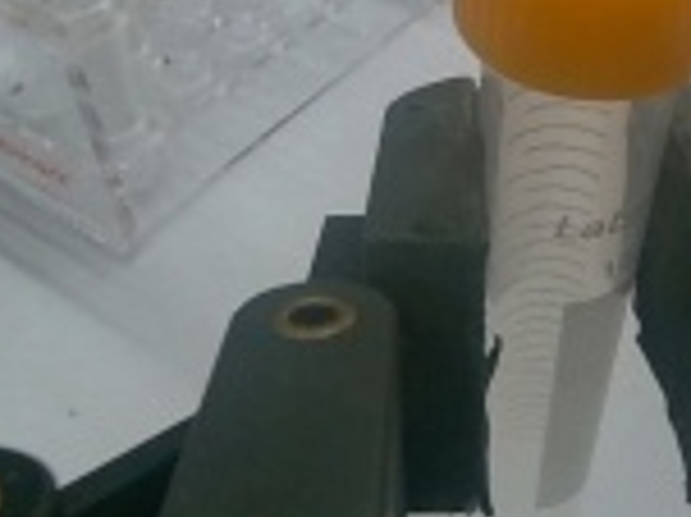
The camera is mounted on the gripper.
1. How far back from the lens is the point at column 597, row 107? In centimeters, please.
Maybe 6.8 centimeters.
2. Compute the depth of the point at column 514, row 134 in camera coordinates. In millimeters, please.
74 millimeters, roughly.
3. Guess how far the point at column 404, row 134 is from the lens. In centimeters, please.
Depth: 8.9 centimeters.
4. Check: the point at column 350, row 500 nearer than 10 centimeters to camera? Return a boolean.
true
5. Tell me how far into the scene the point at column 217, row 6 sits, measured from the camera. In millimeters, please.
Somewhere near 279 millimeters.
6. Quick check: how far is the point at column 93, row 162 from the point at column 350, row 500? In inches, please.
8.3 inches
